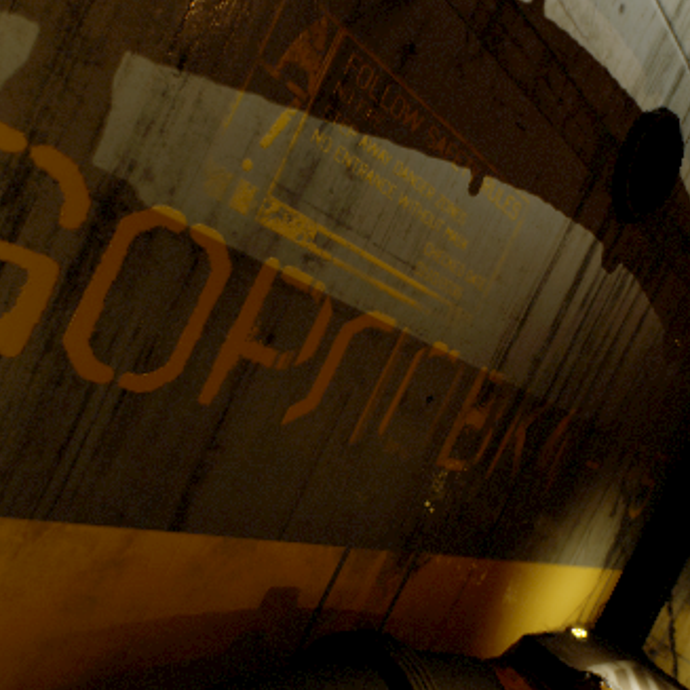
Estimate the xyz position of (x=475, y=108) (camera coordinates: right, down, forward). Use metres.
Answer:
(0.72, -1.29, 3.69)

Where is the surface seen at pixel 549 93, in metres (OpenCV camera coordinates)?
(1.23, -1.50, 4.03)

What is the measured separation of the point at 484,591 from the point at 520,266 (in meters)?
2.96

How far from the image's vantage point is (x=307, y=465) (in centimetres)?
382

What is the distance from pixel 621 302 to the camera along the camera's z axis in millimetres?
5523

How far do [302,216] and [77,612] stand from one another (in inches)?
84.4

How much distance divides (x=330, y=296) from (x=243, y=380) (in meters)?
0.62

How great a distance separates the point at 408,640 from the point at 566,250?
10.5 feet

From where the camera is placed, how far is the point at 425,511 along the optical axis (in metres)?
4.76

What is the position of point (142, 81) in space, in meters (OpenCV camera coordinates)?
(-0.75, -0.98, 2.54)

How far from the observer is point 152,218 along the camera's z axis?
2751 mm

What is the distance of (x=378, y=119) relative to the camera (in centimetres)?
329

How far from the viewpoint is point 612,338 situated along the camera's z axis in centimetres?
565

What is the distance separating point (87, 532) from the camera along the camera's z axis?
307 centimetres

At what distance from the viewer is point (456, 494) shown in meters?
4.94

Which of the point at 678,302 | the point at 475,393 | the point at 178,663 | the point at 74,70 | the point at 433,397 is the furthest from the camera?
the point at 678,302

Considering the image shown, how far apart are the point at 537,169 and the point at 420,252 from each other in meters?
1.04

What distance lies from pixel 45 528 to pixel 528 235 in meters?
3.26

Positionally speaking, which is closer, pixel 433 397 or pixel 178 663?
pixel 178 663

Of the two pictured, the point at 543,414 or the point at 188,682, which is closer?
the point at 188,682

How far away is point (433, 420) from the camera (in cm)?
444

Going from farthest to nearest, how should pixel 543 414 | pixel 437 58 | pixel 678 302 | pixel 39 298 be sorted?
pixel 678 302
pixel 543 414
pixel 437 58
pixel 39 298

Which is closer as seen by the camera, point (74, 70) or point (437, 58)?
point (74, 70)
